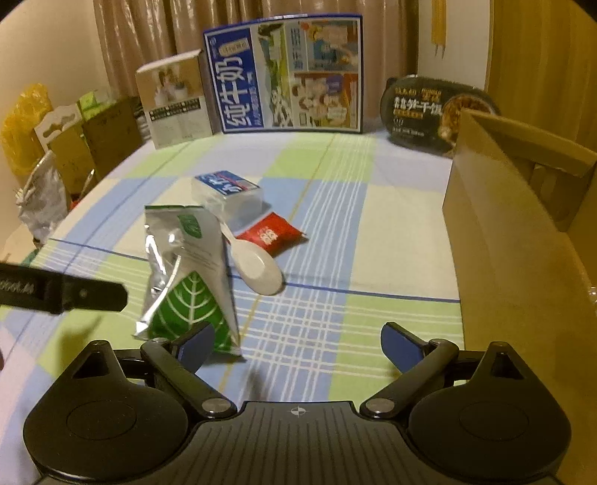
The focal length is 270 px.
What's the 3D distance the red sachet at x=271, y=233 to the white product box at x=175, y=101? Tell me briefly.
Best guess: 39.3 cm.
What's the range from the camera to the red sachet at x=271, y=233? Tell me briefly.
Its depth is about 25.9 cm.
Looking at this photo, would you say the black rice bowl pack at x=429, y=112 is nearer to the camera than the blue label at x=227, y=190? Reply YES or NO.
NO
